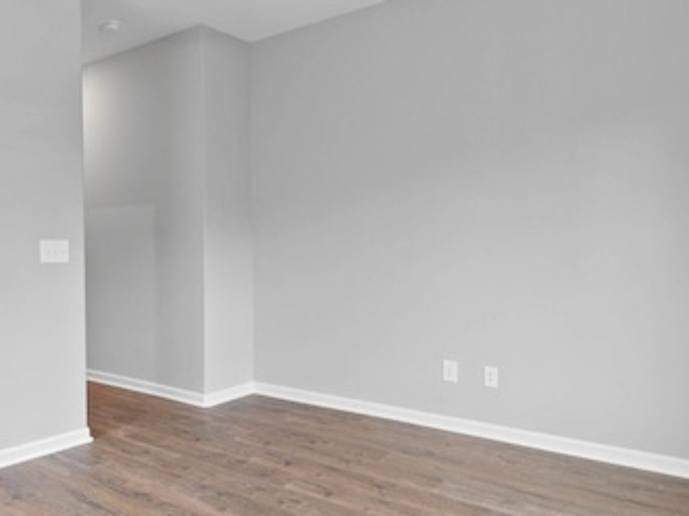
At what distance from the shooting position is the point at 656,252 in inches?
127

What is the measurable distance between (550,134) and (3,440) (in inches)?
126

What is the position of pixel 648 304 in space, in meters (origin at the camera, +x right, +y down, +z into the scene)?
(1.39, 0.21, 3.25)

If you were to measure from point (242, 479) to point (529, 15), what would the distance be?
9.13 feet

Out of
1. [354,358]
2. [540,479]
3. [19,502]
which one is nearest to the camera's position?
[19,502]

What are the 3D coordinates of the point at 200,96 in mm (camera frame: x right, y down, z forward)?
(-989, -1101, 4152)

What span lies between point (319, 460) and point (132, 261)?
2177mm

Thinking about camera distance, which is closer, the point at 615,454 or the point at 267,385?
the point at 615,454

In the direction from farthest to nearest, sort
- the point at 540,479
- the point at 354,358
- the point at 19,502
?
the point at 354,358 > the point at 540,479 > the point at 19,502

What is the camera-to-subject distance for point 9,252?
294 centimetres

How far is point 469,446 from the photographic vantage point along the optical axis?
3.55m

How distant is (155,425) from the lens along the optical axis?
3.69 m

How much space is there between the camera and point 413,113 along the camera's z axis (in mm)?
3881

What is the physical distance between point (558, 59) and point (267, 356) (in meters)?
2.64

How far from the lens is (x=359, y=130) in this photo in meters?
4.08

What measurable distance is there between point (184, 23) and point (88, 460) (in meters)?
2.80

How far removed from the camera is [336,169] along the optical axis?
13.7ft

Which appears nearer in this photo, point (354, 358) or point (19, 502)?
point (19, 502)

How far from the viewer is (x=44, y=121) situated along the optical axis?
3.08 m

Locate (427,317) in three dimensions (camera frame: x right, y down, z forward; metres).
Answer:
(0.46, 0.34, 3.86)

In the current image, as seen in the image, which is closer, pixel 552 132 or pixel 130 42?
pixel 552 132

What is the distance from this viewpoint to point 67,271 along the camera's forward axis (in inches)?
127

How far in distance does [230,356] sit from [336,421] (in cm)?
92
